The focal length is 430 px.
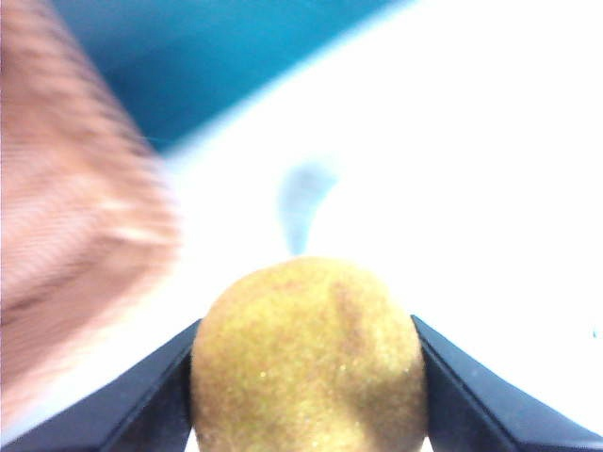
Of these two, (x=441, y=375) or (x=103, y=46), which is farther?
(x=103, y=46)

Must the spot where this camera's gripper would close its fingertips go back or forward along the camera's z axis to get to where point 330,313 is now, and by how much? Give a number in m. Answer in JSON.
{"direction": "back", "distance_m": 0.034}

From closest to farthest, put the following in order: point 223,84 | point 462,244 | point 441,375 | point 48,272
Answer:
point 441,375, point 48,272, point 223,84, point 462,244

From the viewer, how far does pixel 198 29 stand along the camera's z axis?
0.27 m

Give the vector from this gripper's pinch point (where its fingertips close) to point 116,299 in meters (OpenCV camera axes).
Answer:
(-0.095, 0.006, 0.087)

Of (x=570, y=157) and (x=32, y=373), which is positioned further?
(x=570, y=157)

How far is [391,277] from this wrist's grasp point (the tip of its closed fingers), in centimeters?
23.1

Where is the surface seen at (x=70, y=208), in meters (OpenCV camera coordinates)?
(-0.134, -0.010, 0.241)

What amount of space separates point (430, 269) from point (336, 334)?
28.9 centimetres

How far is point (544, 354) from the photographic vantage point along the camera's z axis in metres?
0.42

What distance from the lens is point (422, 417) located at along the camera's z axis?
97mm

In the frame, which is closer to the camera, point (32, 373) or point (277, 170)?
point (32, 373)

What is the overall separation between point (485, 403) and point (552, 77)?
0.41m

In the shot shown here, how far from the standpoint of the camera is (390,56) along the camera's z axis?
330mm

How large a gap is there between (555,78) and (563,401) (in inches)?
12.67

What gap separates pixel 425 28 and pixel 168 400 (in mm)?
340

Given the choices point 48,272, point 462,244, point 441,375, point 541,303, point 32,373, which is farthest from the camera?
point 541,303

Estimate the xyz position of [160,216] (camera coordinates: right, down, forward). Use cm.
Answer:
(-7.4, -0.5, 21.3)

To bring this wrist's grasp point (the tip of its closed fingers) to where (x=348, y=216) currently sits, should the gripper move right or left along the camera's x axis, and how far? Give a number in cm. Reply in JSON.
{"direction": "right", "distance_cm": 2.9}

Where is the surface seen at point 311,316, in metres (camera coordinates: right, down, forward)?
(0.001, 0.019, 0.088)

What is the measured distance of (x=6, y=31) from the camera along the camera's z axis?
0.18 metres

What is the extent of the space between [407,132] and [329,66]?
82mm

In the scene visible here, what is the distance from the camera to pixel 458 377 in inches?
3.43

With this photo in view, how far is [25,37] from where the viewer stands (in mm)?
188

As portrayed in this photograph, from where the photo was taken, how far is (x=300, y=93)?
30.3cm

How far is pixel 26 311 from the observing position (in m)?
0.23

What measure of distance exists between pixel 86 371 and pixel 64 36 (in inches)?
7.76
